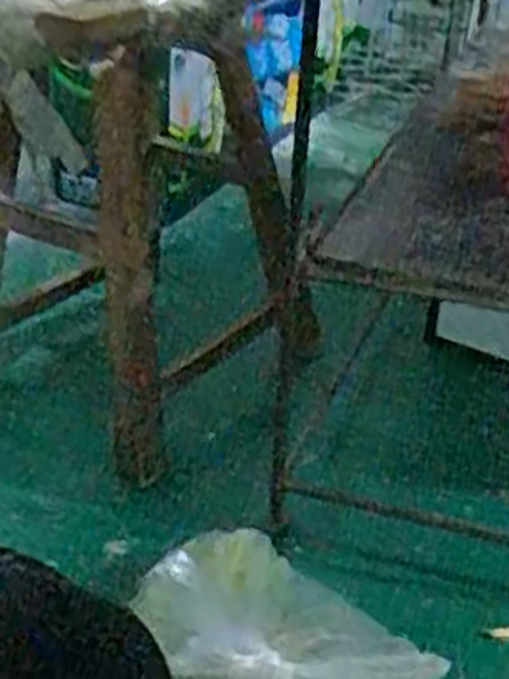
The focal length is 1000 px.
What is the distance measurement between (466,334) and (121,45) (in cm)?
55.4

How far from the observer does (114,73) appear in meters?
0.94

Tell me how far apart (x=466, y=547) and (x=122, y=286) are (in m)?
0.42

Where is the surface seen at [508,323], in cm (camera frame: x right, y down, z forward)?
(29.8, -1.9, 116.8)

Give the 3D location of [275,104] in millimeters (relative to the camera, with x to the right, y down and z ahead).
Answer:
(42, -447, 1961)

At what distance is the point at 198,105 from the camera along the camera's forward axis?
1526mm

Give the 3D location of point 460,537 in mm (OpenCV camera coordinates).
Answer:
(192, 185, 915)

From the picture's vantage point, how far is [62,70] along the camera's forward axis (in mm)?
909

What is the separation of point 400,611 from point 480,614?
7.6cm

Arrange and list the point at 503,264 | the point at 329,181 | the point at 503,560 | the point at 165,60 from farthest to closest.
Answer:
the point at 329,181 → the point at 165,60 → the point at 503,560 → the point at 503,264

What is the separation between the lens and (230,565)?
0.85 m

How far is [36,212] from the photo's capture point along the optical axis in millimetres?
1042

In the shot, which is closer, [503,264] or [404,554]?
[503,264]

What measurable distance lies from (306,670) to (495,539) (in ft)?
0.99

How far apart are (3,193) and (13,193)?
0.01 metres

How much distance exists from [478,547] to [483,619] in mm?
67

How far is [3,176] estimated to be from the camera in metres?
1.04

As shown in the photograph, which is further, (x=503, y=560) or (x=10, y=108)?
(x=10, y=108)

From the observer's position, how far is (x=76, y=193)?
39.21 inches

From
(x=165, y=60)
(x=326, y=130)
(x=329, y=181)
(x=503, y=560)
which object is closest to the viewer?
(x=503, y=560)

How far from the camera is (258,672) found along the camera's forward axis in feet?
2.23

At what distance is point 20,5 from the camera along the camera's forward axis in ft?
3.00
